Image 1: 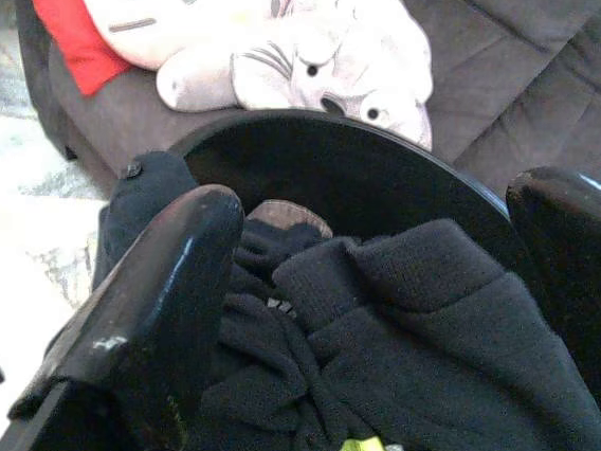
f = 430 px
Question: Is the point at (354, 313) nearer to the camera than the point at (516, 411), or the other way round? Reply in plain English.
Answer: The point at (516, 411).

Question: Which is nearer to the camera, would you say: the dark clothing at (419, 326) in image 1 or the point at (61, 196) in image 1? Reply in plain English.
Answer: The dark clothing at (419, 326) in image 1, by the look of it.

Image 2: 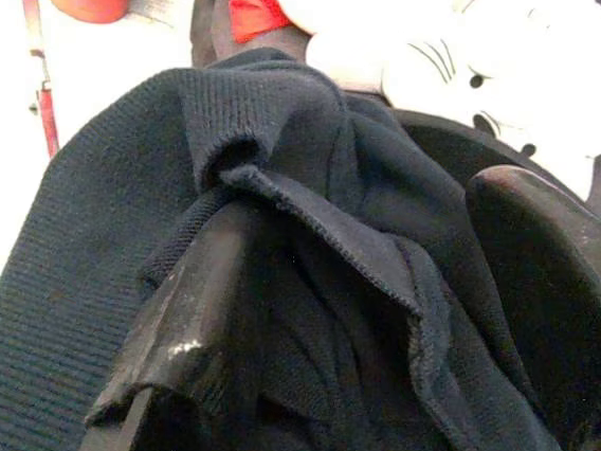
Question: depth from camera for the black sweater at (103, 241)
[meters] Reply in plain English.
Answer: I'd say 0.097 m.

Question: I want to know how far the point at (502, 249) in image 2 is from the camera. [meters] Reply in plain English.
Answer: 0.087 m from the camera.

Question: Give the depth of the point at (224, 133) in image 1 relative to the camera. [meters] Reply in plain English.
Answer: 0.282 m from the camera.

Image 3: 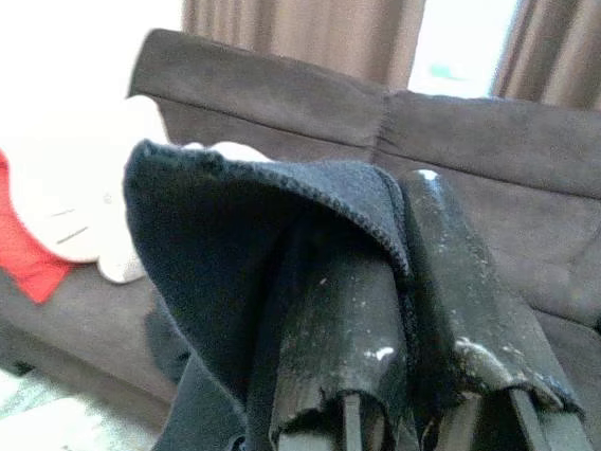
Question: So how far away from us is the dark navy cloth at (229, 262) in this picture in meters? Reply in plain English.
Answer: Depth: 0.074 m.

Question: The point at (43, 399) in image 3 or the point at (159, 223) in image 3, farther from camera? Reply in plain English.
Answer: The point at (43, 399) in image 3, I'd say.

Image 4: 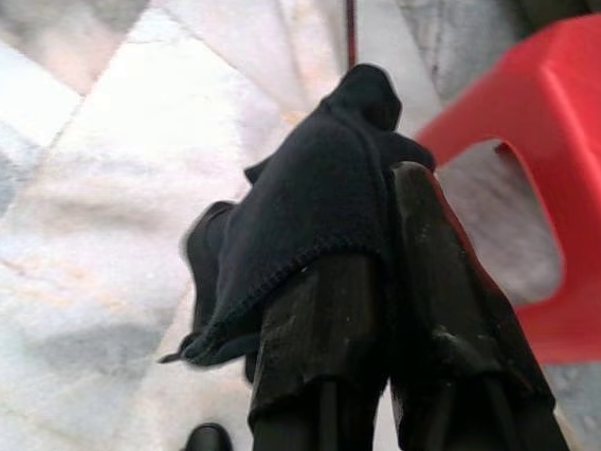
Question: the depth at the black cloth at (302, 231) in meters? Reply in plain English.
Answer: I'd estimate 0.070 m.

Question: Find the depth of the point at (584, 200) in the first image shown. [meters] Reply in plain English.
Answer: 0.078 m from the camera.

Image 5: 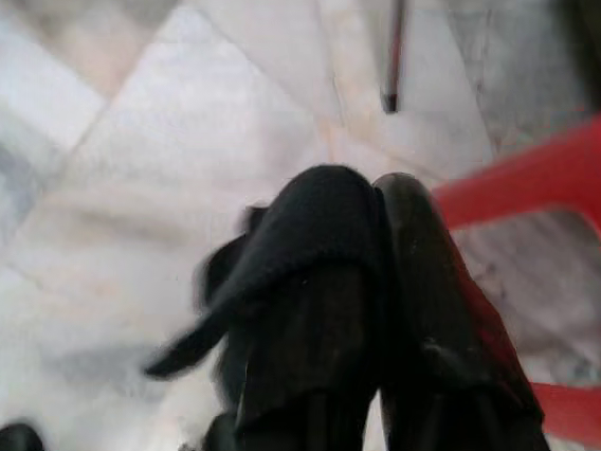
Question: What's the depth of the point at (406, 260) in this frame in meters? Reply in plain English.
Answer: It's about 0.064 m away.

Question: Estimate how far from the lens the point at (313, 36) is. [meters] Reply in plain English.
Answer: It's about 0.767 m away.

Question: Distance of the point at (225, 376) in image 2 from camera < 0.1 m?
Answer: yes

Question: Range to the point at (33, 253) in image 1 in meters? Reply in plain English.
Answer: Estimated at 0.939 m.

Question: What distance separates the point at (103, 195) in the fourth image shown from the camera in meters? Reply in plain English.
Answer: Maybe 0.717 m.

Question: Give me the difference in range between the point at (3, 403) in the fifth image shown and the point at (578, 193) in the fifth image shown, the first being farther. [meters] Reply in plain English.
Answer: Around 0.290 m, I think.

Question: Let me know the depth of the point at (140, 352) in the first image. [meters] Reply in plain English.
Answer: Somewhere near 0.060 m.

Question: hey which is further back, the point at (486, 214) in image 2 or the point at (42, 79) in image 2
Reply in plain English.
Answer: The point at (42, 79) in image 2 is further.

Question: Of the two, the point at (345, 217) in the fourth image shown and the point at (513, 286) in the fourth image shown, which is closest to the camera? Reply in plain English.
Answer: The point at (345, 217) in the fourth image shown is closer to the camera.

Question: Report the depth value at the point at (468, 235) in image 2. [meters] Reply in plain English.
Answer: Approximately 0.117 m.

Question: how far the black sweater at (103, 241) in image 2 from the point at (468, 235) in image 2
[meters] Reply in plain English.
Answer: My estimate is 0.093 m.

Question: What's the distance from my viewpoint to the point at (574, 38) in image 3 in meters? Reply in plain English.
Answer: It's roughly 1.165 m from the lens.

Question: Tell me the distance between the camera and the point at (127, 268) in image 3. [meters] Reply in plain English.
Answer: Depth: 0.910 m.

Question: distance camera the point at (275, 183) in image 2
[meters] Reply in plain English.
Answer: 0.085 m or so.

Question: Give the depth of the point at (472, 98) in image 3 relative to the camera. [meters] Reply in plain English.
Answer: Around 1.159 m.

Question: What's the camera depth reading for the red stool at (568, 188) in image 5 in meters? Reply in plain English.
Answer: Its depth is about 0.339 m.

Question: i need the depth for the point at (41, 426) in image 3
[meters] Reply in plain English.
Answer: About 1.053 m from the camera.

